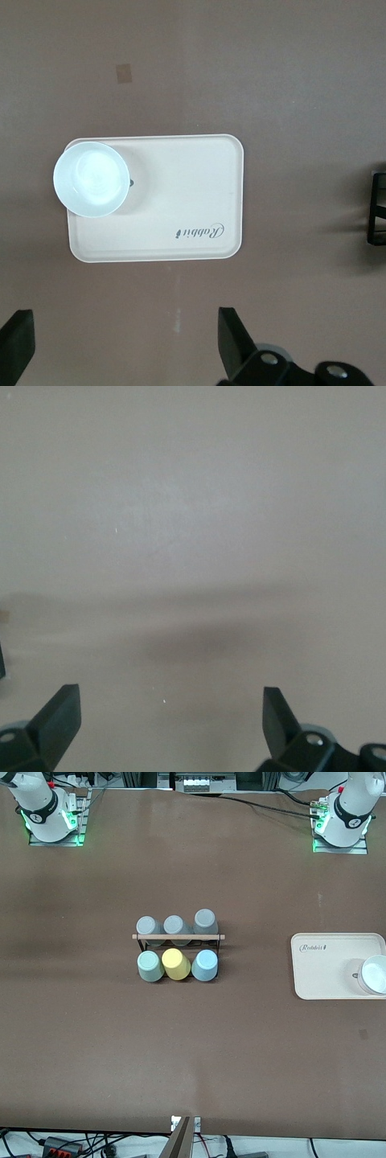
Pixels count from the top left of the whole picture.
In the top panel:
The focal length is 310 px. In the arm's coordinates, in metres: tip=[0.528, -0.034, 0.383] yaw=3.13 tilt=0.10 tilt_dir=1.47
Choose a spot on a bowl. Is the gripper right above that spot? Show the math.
Bowl: pixel (92, 179)
Going straight down, the gripper lands at: (143, 190)
Gap right in the image ≈ -0.084 m
Gap up in the image ≈ 0.022 m
Image right, in the arm's axes = (cos(yaw), sin(yaw)) = (cos(3.13), sin(3.13)) = (-1.000, 0.012)
Image up, in the arm's axes = (-sin(yaw), cos(yaw)) = (-0.012, -1.000)
Move = gap right · image right + gap up · image up = -0.084 · (-1.000, 0.012) + 0.022 · (-0.012, -1.000) = (0.084, -0.023) m
Target = tip + move = (0.528, -0.034) + (0.084, -0.023) = (0.612, -0.057) m
Distance to move = √(0.084² + (-0.023)²) = 0.087 m
Lined up (within 0.02 m)? 0.087 ≥ 0.02, so no
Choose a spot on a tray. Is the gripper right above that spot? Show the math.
Tray: pixel (209, 185)
Going straight down, the gripper lands at: (143, 190)
Gap right in the image ≈ 0.115 m
Gap up in the image ≈ 0.007 m
Image right, in the arm's axes = (cos(yaw), sin(yaw)) = (cos(3.13), sin(3.13)) = (-1.000, 0.012)
Image up, in the arm's axes = (-sin(yaw), cos(yaw)) = (-0.012, -1.000)
Move = gap right · image right + gap up · image up = 0.115 · (-1.000, 0.012) + 0.007 · (-0.012, -1.000) = (-0.115, -0.006) m
Target = tip + move = (0.528, -0.034) + (-0.115, -0.006) = (0.413, -0.040) m
Distance to move = √((-0.115)² + (-0.006)²) = 0.115 m
Lined up (within 0.02 m)? 0.115 ≥ 0.02, so no
